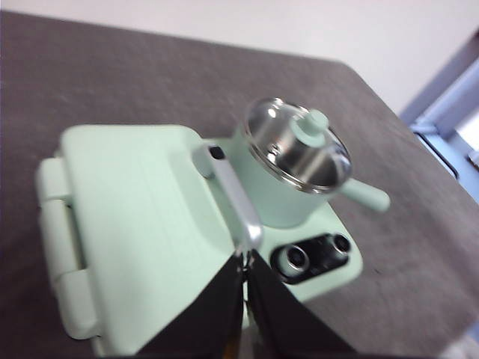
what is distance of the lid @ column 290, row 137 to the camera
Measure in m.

0.417

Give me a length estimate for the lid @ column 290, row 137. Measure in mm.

150

